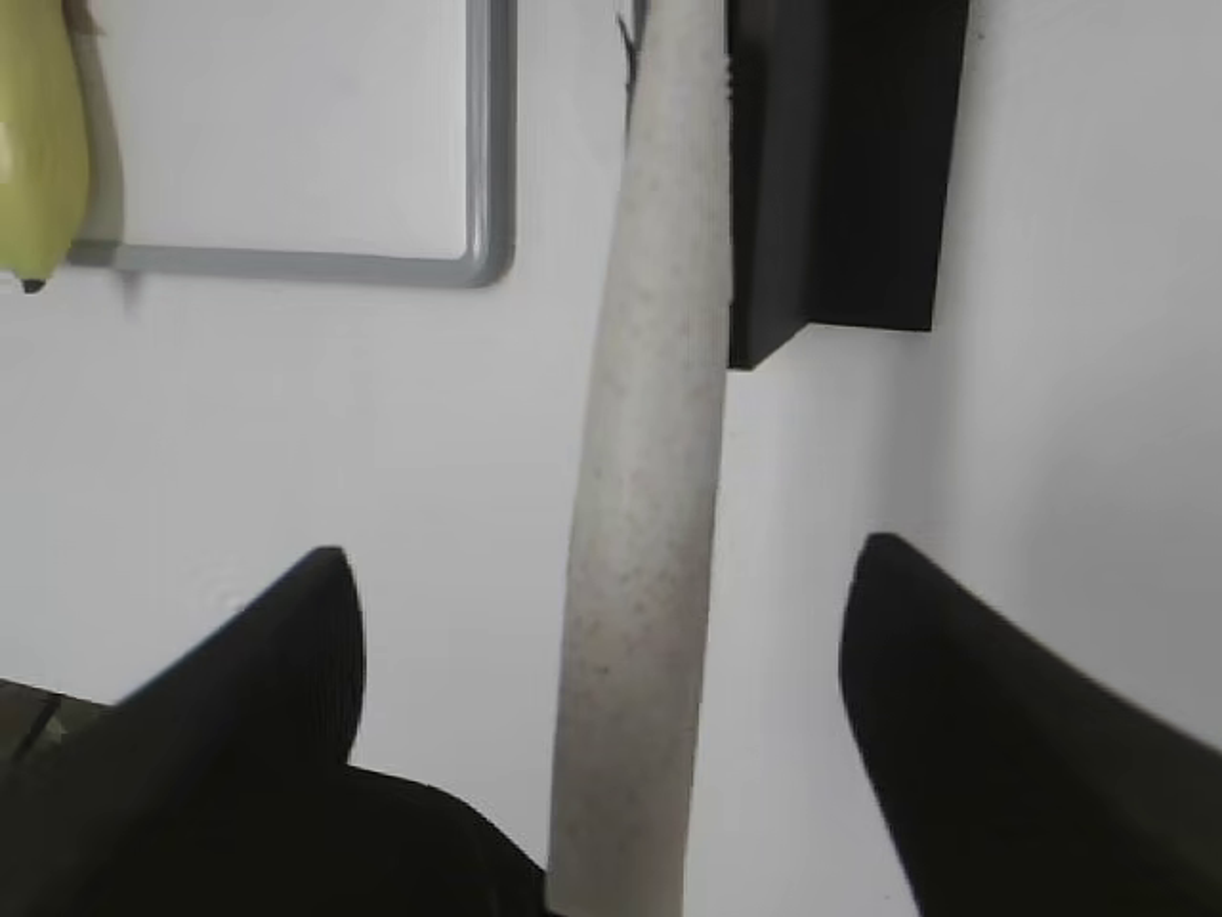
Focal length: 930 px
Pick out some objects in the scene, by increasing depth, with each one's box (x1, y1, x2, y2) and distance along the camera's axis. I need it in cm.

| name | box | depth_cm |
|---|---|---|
| long beige speckled stick | [548, 0, 731, 917] | 11.3 |
| white tray with gray edge | [69, 0, 516, 287] | 26.6 |
| yellow banana | [0, 0, 90, 292] | 26.7 |

